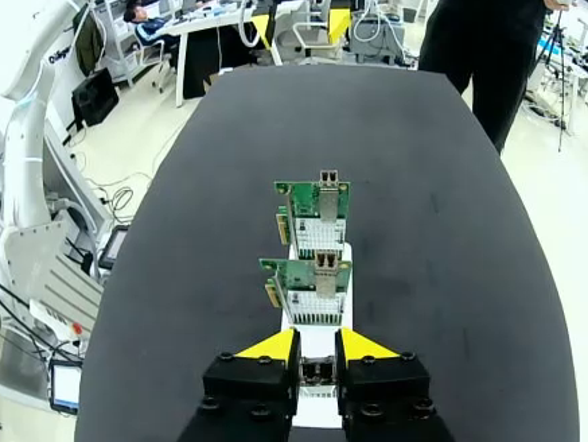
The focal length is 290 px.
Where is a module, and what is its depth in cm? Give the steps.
Location: (311, 220)
Edges: (276, 215), (347, 213)
Apparent size = sqrt((347 - 276)**2 + (215 - 213)**2) = 71 px
Physical size ~ 6.8 cm
Depth = focal length * physical size / apparent size = 290 * 6.8 / 71 = 27.8 cm
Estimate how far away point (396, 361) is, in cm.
8.4
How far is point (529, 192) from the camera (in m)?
1.523
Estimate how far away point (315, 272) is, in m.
0.189
